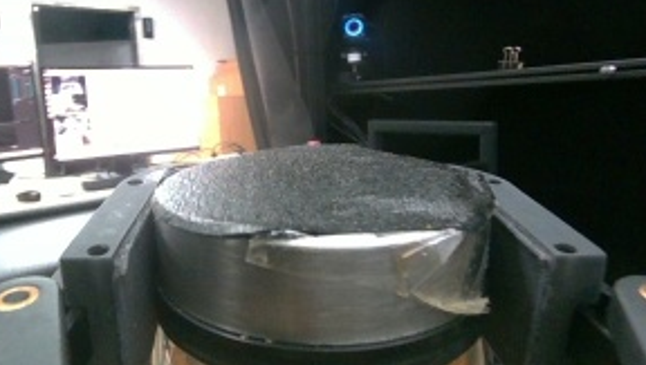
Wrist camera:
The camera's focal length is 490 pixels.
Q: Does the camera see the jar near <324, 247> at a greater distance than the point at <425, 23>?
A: No
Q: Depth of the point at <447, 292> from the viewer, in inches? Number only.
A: 2.9
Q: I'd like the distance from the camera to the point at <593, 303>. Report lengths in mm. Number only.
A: 76
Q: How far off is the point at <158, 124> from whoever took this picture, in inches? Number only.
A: 74.3
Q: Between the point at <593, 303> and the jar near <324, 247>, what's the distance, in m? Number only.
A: 0.041
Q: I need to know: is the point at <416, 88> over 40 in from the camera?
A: Yes
